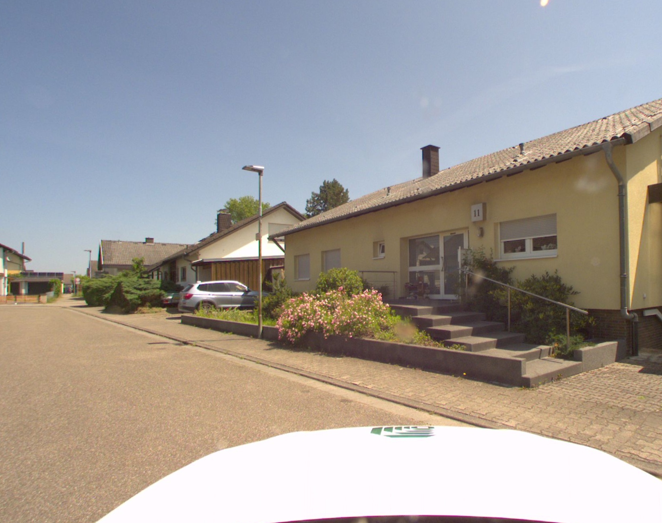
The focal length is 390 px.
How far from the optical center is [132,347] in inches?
414

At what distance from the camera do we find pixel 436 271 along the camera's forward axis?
39.5 ft

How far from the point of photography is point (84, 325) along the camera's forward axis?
17.0 m

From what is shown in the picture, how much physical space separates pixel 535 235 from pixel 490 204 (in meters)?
1.47

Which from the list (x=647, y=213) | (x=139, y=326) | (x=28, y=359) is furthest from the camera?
(x=139, y=326)

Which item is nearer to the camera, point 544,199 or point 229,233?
point 544,199

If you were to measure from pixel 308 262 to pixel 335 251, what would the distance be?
255 cm

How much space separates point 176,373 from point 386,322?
4.20 metres

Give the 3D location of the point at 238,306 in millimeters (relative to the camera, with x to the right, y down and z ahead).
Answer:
(-3680, 1847, 17006)

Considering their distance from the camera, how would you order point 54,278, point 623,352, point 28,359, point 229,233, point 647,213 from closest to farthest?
1. point 623,352
2. point 647,213
3. point 28,359
4. point 229,233
5. point 54,278

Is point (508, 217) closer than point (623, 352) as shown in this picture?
No

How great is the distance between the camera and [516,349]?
6.24m

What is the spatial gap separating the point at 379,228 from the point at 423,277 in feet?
8.51

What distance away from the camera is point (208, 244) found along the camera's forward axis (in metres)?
25.1

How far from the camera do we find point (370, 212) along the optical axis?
1387 cm

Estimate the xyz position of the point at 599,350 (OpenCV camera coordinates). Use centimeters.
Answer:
(478, 156, 620)

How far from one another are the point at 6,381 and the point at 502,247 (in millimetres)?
10058

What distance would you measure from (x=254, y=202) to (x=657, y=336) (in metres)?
78.3

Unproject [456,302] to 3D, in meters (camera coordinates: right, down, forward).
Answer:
(3.10, 0.99, 9.12)

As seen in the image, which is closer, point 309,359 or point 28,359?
point 309,359

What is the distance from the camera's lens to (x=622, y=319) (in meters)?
6.89

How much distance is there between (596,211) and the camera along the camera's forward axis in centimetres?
732

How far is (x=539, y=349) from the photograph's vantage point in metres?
6.30
